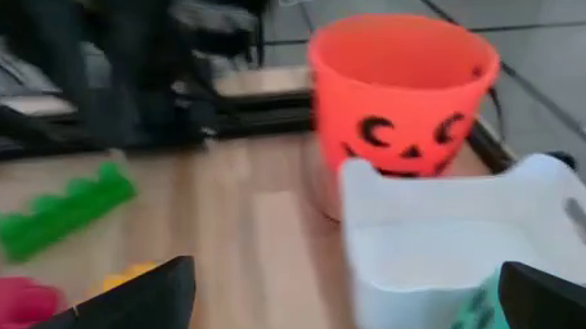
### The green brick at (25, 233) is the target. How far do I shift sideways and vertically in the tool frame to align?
26.3 centimeters to the left; 9.7 centimeters down.

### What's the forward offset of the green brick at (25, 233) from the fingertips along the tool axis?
23.8 centimeters.

